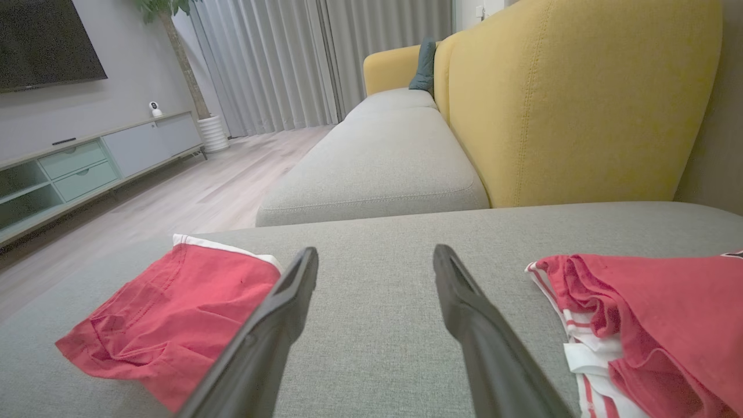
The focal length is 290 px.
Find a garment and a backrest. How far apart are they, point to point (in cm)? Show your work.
Garment: at (153, 338), depth ≈ 23.2 cm
Backrest: at (581, 74), depth ≈ 41.5 cm
Gap across the image ≈ 59.4 cm
Depth gap = 41.5 − 23.2 = 18.3 cm
Straight-line distance = √(gap across the image² + depth gap²) = √(59.4² + 18.3²) = 62.2 cm
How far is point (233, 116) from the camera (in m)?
3.83
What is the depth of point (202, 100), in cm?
310.8
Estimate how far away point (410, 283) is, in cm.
30.1
